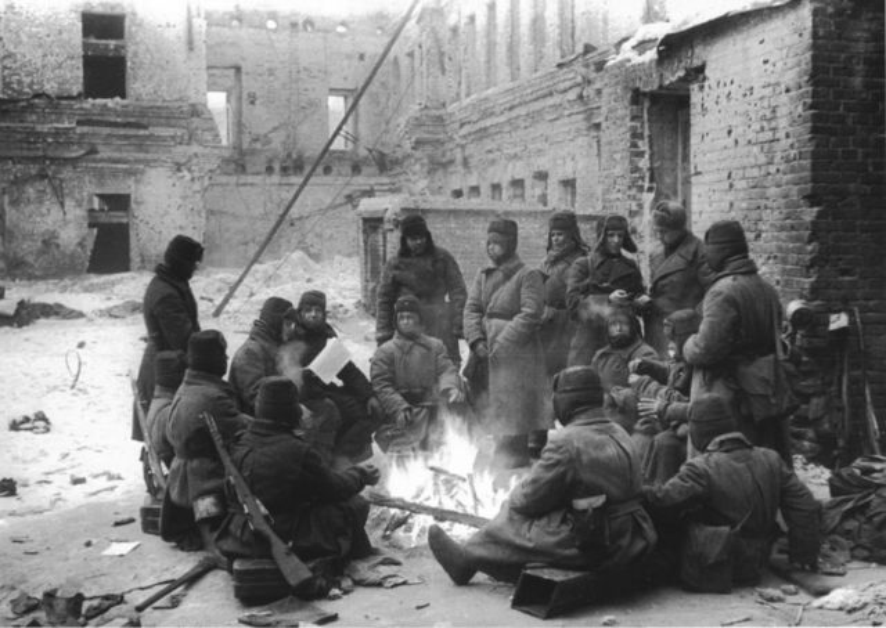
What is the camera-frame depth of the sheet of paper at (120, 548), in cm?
715.6
